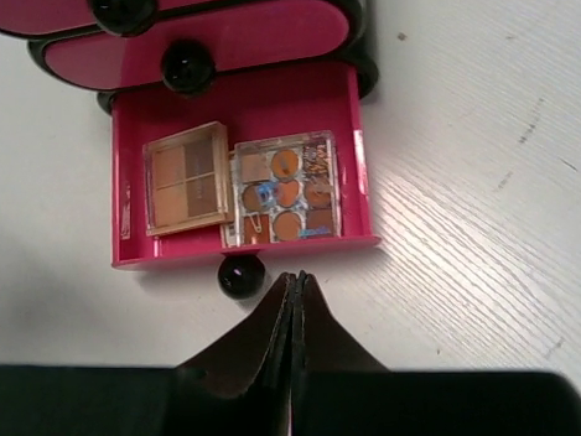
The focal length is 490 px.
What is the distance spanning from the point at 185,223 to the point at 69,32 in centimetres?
13.1

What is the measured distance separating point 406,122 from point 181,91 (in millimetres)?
149

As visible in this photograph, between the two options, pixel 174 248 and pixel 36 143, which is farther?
pixel 36 143

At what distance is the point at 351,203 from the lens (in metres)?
0.300

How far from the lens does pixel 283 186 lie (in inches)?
12.35

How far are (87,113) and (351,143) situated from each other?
0.233m

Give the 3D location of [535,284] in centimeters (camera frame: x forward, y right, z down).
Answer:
(27.7, 14.5, 3.9)

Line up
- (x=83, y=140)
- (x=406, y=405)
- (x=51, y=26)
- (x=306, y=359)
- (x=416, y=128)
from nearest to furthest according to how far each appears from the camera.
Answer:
1. (x=406, y=405)
2. (x=306, y=359)
3. (x=51, y=26)
4. (x=416, y=128)
5. (x=83, y=140)

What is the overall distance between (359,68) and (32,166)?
0.286 m

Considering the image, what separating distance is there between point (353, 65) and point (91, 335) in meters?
0.264

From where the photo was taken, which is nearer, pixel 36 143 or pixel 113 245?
pixel 113 245

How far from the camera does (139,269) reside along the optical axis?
353 millimetres

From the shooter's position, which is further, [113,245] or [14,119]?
[14,119]

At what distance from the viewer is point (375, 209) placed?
0.318 meters

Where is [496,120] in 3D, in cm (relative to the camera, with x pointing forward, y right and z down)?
(30.8, 13.4, -6.3)

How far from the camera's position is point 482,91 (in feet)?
1.038

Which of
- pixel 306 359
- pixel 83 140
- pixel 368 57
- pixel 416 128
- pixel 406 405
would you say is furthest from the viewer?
pixel 83 140

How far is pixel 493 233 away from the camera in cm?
29.1

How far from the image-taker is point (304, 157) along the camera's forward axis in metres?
0.313

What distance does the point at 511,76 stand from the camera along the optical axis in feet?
1.026

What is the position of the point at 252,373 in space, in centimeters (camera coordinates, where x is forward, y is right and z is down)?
(7.5, -0.6, 2.4)

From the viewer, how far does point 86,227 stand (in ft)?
1.260

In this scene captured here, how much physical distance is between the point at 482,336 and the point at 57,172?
1.134 ft
